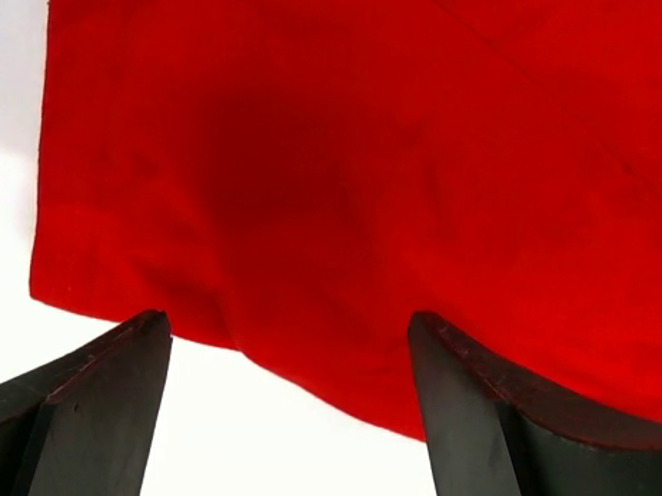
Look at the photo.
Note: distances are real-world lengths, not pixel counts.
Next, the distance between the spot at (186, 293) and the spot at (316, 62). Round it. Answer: 9 centimetres
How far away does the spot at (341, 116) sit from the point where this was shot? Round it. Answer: 16 centimetres
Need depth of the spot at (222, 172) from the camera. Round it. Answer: 17 centimetres
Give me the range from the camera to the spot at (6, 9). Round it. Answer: 15 centimetres
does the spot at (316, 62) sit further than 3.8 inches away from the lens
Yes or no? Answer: Yes
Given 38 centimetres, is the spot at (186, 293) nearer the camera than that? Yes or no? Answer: Yes
